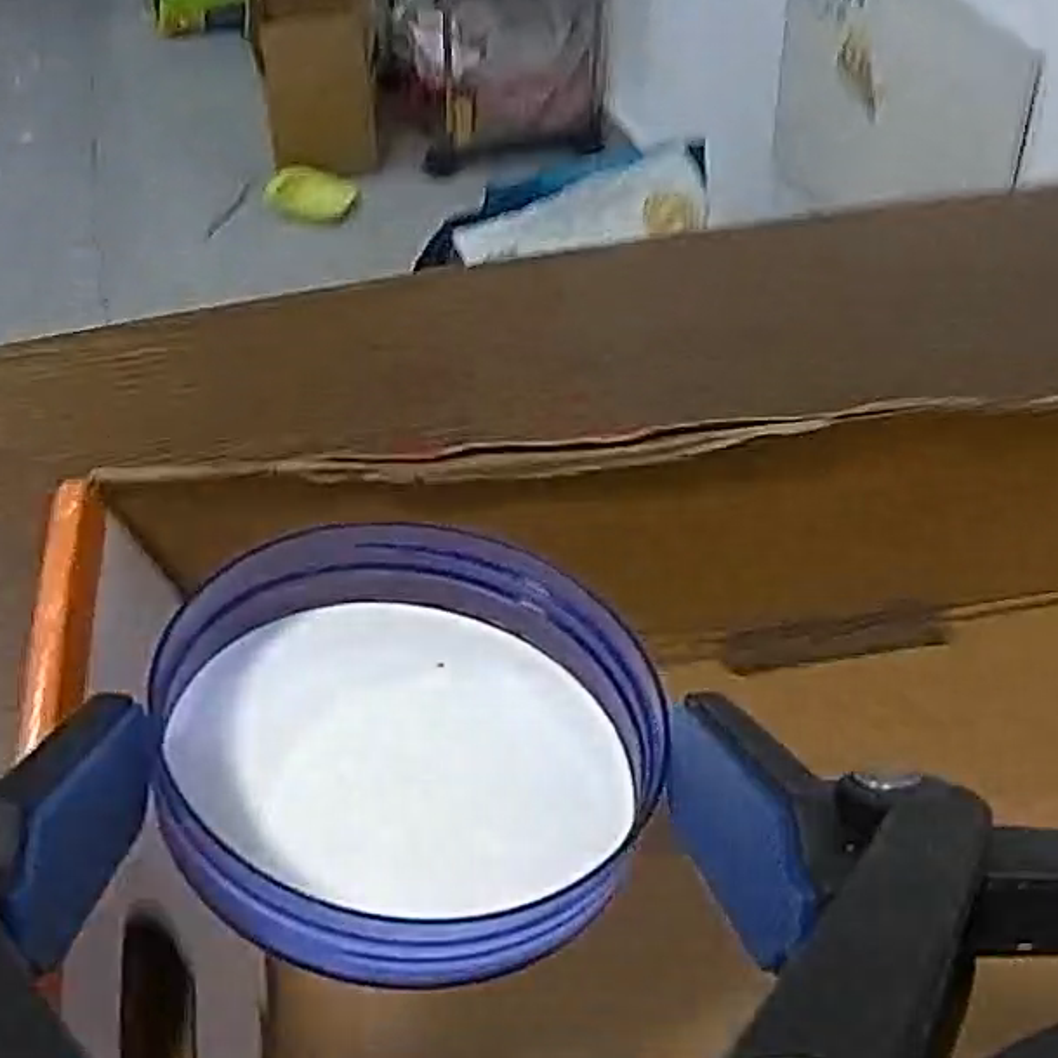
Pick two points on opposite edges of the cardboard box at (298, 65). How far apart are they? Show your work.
Real size ≈ 16.9 cm
Endpoints: (259, 68), (370, 62)
Size in pixels = √((370 - 259)² + (68 - 62)²) = 111 px
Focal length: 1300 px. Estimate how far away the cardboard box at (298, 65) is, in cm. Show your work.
Distance = focal length · real size / size in pixels = 1300 · 16.9 / 111 = 197.9 cm
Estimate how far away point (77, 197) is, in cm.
206.4
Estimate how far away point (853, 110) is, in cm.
126.8
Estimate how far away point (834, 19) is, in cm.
126.8
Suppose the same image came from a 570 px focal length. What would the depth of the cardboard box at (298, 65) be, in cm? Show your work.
Distance = focal length · real size / size in pixels = 570 · 16.9 / 111 = 86.8 cm
